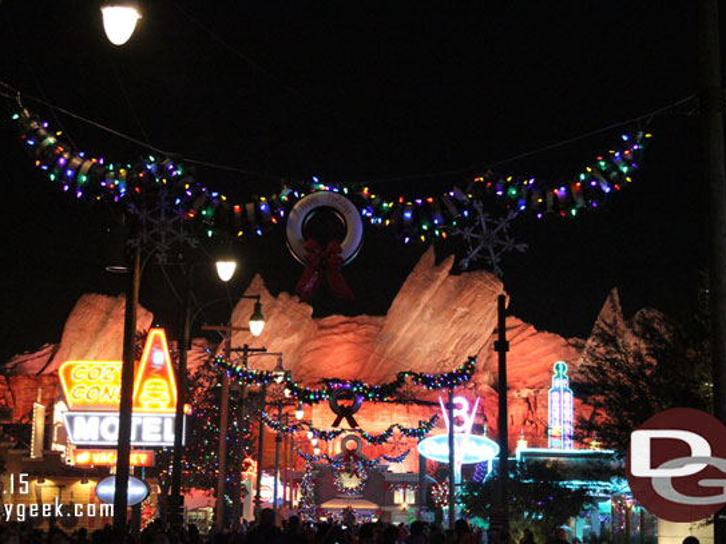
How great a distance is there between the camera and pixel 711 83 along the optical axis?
1189 cm

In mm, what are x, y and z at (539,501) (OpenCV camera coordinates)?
(6968, 9081, 43923)

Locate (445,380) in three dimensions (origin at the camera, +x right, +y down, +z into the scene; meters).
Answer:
(2.21, 2.89, 29.68)

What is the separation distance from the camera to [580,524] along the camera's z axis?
6727 centimetres

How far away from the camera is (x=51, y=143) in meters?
15.2

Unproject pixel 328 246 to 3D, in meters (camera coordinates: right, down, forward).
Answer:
(-0.49, -0.36, 15.68)

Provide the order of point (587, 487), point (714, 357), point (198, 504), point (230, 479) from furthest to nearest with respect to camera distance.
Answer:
1. point (198, 504)
2. point (230, 479)
3. point (587, 487)
4. point (714, 357)

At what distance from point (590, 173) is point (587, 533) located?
1839 inches

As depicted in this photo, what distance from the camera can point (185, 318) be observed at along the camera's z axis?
94.7ft

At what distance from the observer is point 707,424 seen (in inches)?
315

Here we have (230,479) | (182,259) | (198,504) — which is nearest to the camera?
(182,259)

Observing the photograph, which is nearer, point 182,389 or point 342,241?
point 342,241

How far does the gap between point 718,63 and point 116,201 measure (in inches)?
334

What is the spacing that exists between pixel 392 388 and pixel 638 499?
833 inches

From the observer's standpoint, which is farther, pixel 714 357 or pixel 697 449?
pixel 714 357

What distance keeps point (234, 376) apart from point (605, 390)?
1043cm

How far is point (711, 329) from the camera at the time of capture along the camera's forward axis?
1134 centimetres

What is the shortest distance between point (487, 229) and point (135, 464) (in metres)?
14.6

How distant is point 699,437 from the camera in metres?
8.10

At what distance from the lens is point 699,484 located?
815 centimetres

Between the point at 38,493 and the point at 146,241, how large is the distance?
829 inches

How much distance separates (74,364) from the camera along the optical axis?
30415mm

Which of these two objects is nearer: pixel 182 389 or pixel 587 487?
pixel 182 389
